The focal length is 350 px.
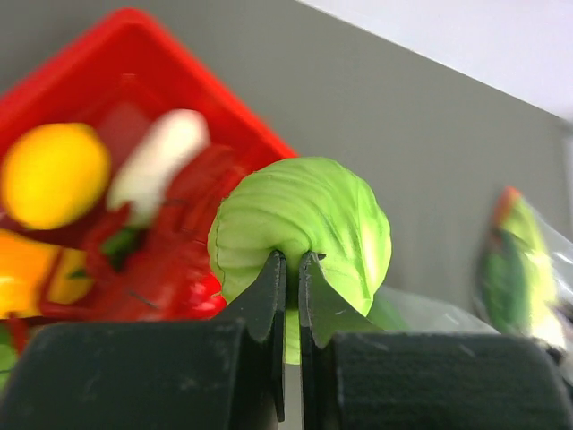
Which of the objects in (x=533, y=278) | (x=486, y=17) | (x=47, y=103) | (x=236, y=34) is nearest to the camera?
(x=47, y=103)

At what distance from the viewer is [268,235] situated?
137 millimetres

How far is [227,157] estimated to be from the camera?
32.7cm

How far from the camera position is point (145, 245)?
0.280m

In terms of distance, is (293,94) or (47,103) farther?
(293,94)

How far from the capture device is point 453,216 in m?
0.556

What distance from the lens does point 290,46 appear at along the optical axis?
45.0cm

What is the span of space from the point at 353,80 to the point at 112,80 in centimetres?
31.3

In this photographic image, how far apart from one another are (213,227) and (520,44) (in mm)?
612

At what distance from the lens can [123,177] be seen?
11.48 inches

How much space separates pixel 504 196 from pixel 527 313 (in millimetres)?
212

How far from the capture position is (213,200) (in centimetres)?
30.0

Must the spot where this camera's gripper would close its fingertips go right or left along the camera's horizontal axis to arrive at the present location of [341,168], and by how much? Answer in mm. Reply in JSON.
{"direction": "right", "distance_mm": 22}

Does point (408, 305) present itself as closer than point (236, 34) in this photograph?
No

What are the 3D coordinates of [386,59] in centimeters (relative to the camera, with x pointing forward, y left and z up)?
(52.9, -14.5, 23.7)

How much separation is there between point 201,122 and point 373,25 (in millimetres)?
330

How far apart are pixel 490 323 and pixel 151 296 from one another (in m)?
0.518

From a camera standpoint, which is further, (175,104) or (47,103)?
(175,104)

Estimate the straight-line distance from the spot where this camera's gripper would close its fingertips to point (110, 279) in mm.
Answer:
180

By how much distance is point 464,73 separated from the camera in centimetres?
61.7

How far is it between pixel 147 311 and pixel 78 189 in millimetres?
113

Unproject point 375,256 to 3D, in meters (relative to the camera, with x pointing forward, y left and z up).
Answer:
(0.154, -0.037, -0.018)

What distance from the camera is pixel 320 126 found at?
1.494ft

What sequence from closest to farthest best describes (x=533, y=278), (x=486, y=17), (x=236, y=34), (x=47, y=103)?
1. (x=47, y=103)
2. (x=236, y=34)
3. (x=486, y=17)
4. (x=533, y=278)

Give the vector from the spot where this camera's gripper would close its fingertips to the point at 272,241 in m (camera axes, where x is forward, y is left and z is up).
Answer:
(-0.013, 0.008, 0.009)

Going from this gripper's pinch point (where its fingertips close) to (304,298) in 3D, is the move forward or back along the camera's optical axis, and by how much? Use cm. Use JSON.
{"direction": "back", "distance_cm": 5.5}

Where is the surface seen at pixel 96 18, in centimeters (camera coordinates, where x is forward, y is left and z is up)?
(34.4, 19.4, 19.6)
